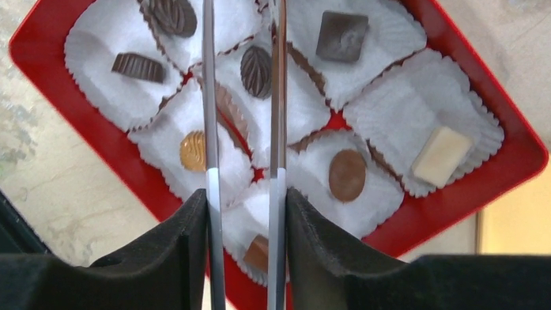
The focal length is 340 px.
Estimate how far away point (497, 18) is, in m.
0.21
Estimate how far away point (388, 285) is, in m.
0.04
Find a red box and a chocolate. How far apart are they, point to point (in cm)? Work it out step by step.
Red box: at (425, 215), depth ≈ 20.9 cm
Chocolate: at (171, 9), depth ≈ 22.8 cm
Difference in the image plane ≈ 20.9 cm
Depth difference = 22.8 - 20.9 = 1.9 cm
Straight-line distance = sqrt(difference in the image plane^2 + depth difference^2) = sqrt(20.9^2 + 1.9^2) = 21.0 cm
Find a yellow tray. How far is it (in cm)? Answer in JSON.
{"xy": [530, 221], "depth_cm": 23.4}
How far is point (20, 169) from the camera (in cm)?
30.6
